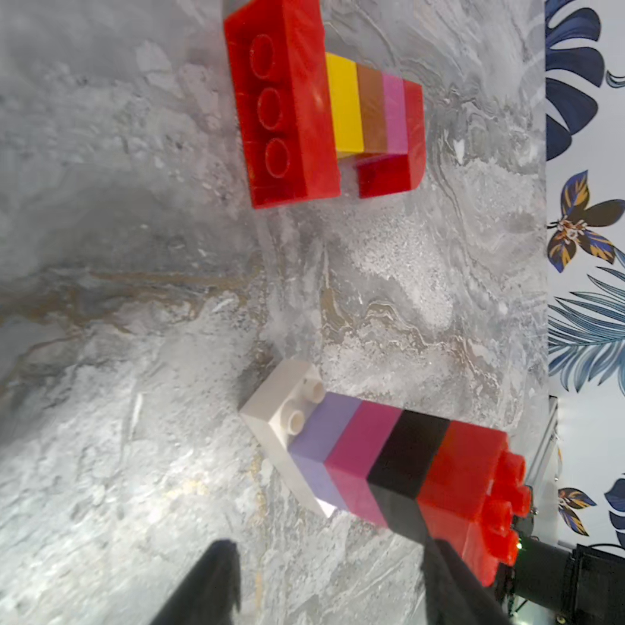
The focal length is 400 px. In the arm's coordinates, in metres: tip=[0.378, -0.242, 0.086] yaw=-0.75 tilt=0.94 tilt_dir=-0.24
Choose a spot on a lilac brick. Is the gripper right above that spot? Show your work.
Lilac brick: at (327, 422)
Going straight down, the gripper lands at: (174, 479)
Error right in the picture ≈ 0.050 m
Error up in the picture ≈ 0.015 m
Picture right, in the arm's axes = (cos(yaw), sin(yaw)) = (cos(-0.75), sin(-0.75)) = (0.732, -0.682)
Picture up, in the arm's axes = (-sin(yaw), cos(yaw)) = (0.682, 0.732)
Move = error right × picture right + error up × picture up = 0.050 × (0.732, -0.682) + 0.015 × (0.682, 0.732) = (0.047, -0.023) m
Goal = tip + move = (0.378, -0.242) + (0.047, -0.023) = (0.425, -0.265) m
Distance to move = √(0.047² + (-0.023)²) = 0.052 m
Lined up (within 0.02 m)? 0.052 ≥ 0.02, so no
